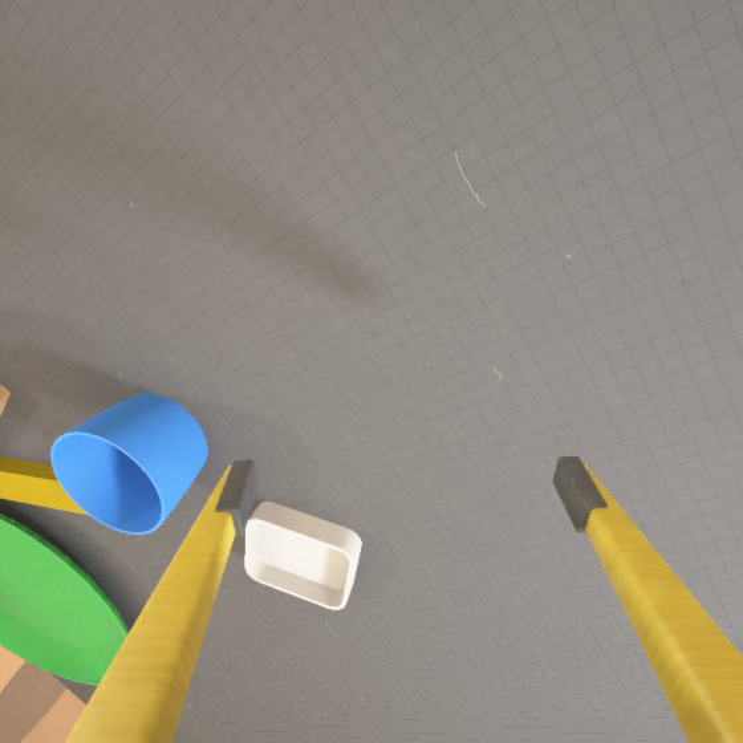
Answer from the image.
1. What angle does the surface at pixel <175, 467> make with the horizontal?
85 deg
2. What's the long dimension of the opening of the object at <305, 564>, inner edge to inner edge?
7 cm
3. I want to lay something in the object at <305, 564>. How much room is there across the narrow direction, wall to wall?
6 cm
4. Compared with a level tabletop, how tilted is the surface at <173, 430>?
83 deg
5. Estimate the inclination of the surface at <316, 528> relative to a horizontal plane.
90 deg
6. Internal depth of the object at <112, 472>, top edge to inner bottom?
5 cm
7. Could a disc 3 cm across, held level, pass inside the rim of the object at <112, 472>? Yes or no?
yes
